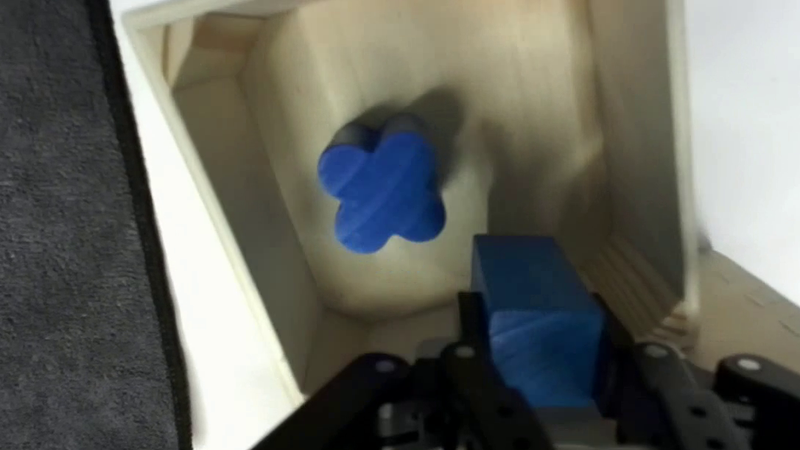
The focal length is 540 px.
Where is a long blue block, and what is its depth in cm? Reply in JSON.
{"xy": [540, 360], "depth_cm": 14.6}
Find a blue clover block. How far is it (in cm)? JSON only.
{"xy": [381, 188], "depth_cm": 16.4}
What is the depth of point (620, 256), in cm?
20.7
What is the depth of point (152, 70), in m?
0.131
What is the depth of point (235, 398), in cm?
24.7
